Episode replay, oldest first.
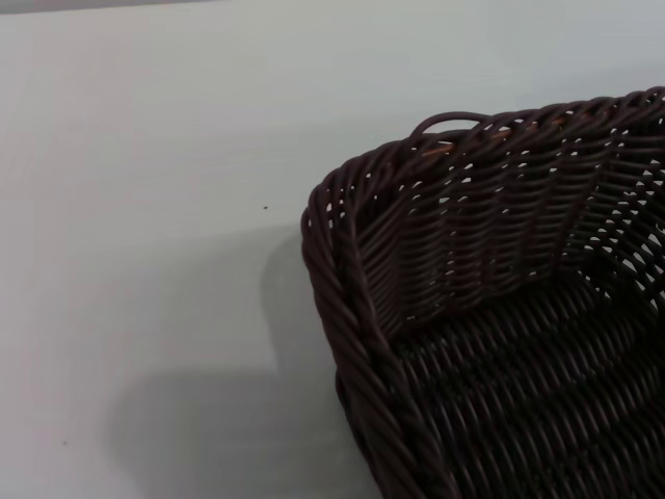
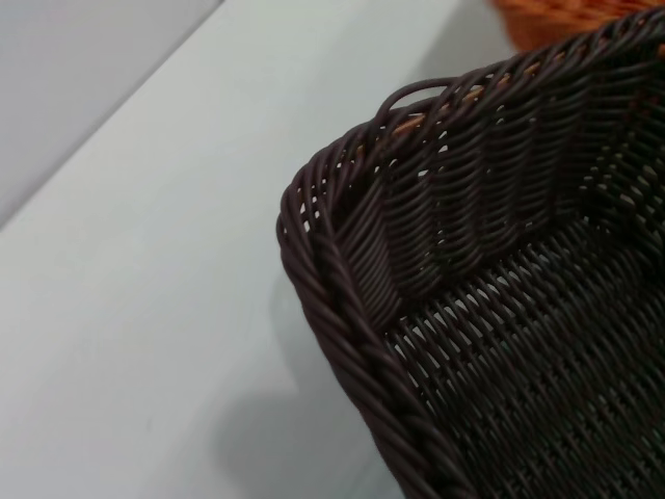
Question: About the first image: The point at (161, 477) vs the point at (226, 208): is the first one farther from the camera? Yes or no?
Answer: no

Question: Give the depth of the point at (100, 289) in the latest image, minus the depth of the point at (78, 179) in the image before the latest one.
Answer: 5.7 cm

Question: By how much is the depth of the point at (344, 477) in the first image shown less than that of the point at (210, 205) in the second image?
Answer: 16.6 cm

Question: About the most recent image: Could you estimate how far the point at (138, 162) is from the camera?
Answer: ~48.6 cm

